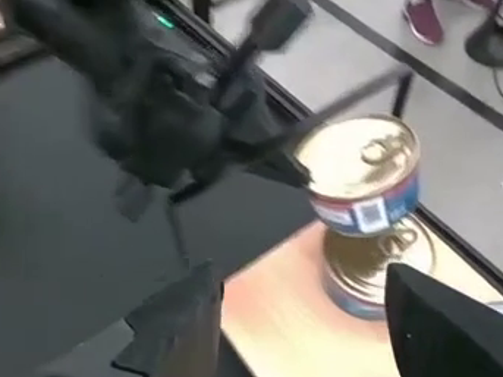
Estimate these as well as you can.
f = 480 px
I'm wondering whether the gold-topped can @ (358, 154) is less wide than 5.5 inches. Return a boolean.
true
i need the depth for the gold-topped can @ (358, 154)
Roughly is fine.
It's about 13 inches away.
